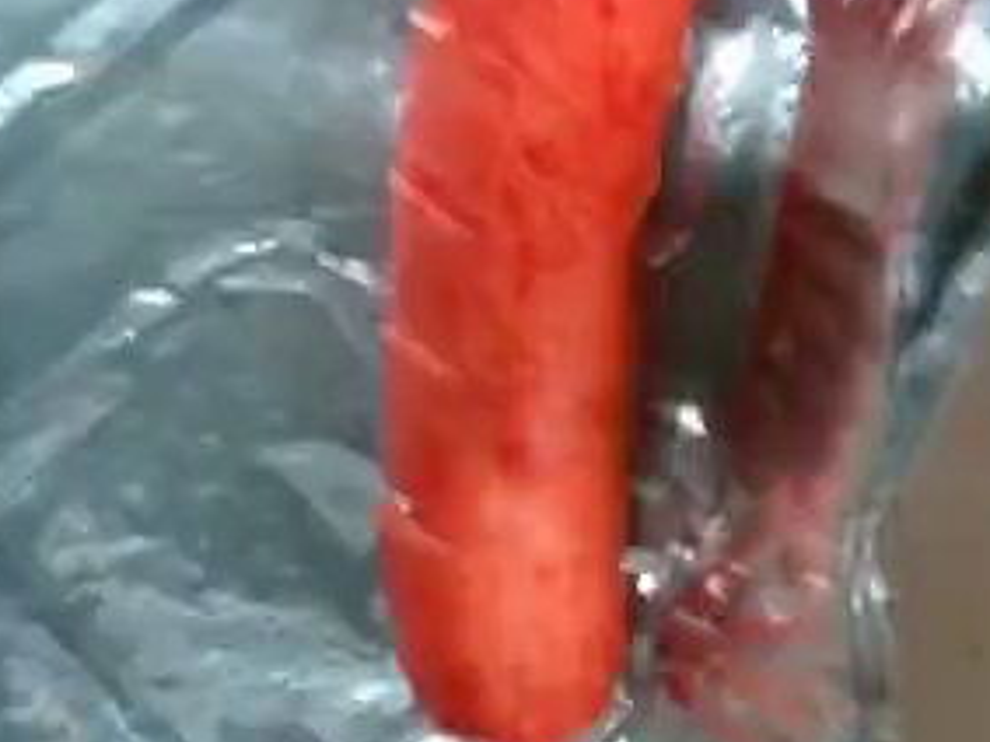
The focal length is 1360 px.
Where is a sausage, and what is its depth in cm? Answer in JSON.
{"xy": [557, 15], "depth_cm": 11.1}
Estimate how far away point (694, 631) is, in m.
0.16
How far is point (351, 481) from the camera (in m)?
0.16
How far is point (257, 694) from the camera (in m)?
0.17
